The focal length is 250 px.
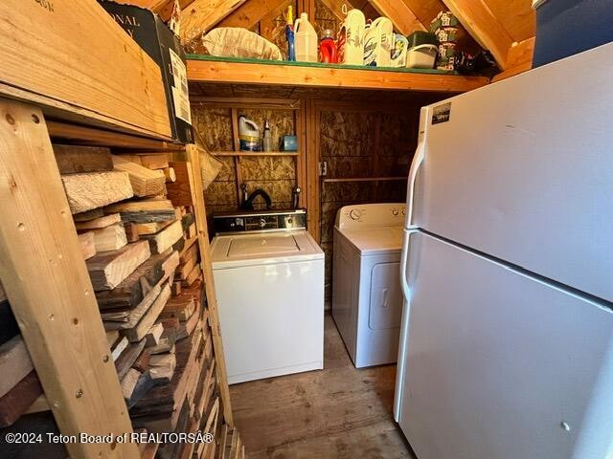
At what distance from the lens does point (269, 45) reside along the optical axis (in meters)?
1.43

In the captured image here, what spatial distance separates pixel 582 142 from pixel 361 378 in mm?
1844

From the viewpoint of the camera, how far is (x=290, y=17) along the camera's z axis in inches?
60.2

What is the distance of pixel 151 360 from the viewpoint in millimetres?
717

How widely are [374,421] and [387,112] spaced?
7.83 ft

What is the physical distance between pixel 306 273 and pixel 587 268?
128cm

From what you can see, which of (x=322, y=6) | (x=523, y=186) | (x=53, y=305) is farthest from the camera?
(x=322, y=6)

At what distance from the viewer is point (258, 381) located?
1.83m

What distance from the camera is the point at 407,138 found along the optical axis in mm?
2381

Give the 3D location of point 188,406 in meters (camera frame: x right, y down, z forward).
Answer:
(-0.38, 0.57, 0.80)

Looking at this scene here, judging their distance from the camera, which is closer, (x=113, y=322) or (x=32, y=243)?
(x=32, y=243)

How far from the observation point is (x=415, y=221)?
1.14 meters

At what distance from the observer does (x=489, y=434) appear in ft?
2.66

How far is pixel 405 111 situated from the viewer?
2.29 metres

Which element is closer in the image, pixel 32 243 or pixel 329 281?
pixel 32 243

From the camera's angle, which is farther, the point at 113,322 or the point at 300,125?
the point at 300,125

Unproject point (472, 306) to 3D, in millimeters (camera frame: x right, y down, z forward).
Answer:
(560, 260, 845)

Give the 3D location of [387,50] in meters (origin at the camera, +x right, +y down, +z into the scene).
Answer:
(0.49, -1.09, 1.52)

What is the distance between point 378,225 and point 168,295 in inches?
71.7

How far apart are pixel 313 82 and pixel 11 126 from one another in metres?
1.39

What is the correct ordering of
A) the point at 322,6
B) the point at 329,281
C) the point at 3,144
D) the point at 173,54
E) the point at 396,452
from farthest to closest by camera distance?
the point at 329,281, the point at 322,6, the point at 396,452, the point at 173,54, the point at 3,144

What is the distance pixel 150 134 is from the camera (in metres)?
0.67

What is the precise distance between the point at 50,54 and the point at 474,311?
116 cm
